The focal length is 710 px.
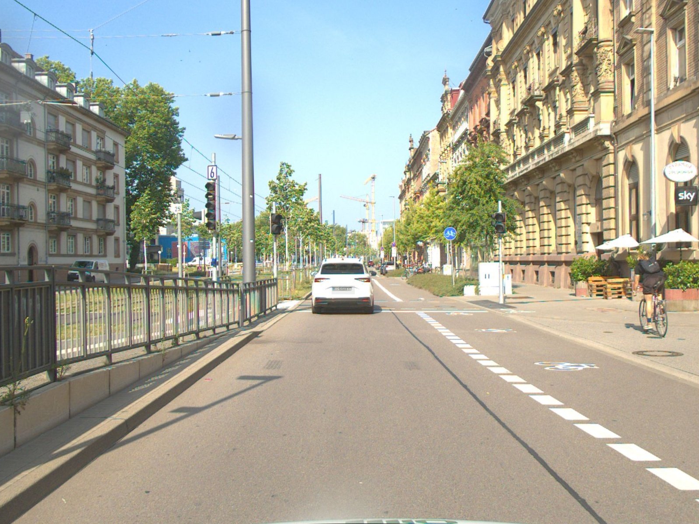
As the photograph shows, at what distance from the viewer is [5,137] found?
51.4 m

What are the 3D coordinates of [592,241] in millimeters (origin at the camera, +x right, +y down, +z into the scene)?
(10994, -869, 31692)

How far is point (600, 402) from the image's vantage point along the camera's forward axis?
760cm

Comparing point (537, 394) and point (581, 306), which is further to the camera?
point (581, 306)

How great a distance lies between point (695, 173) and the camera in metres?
21.1

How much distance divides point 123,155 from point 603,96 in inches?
2353

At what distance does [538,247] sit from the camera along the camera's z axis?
4129 cm

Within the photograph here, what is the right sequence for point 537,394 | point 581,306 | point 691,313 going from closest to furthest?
point 537,394 < point 691,313 < point 581,306

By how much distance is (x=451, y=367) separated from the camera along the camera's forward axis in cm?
1041

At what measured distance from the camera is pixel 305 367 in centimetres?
996

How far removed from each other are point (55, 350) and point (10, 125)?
50.0 metres

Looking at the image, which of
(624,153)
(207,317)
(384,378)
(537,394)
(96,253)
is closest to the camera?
(537,394)

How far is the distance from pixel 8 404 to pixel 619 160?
26.4m

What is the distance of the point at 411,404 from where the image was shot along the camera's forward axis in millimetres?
7442

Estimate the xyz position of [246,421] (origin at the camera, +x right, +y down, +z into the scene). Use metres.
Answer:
(-0.98, 1.45, 6.79)

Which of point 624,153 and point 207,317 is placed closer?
point 207,317

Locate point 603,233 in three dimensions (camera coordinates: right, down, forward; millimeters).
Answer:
(10512, -1116, 28960)

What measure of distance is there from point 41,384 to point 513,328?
1156cm

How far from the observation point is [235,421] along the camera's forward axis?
6.71m

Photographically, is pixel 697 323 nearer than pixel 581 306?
Yes

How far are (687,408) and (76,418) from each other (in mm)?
6011

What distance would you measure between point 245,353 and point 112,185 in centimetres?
6443

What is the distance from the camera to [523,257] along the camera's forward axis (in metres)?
43.7
